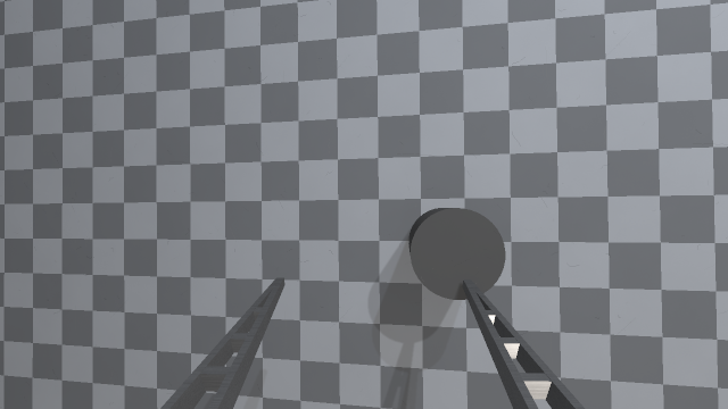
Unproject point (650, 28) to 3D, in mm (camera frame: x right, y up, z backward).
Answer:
(184, 113, -185)

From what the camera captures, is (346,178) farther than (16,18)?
No

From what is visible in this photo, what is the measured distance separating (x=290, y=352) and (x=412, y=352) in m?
0.090

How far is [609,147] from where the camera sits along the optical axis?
18.7 centimetres

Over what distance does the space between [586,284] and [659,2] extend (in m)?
0.187

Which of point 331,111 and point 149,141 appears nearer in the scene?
point 331,111

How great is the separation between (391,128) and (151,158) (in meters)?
0.194

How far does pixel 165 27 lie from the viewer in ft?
0.761

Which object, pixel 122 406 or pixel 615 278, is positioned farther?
pixel 122 406

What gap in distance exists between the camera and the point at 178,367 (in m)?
0.228

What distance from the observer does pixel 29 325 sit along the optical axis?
0.812 ft

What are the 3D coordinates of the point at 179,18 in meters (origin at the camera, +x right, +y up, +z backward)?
(-0.148, 0.149, -0.230)

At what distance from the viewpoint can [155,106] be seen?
233mm

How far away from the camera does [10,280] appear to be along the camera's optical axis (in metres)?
0.250

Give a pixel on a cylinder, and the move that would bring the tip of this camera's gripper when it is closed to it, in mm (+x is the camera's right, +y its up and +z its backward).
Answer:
(455,251), offset (44, 16, -1)

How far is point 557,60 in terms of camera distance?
0.629 feet

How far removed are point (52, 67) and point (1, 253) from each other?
6.65 inches

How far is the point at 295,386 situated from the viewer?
21.5 centimetres
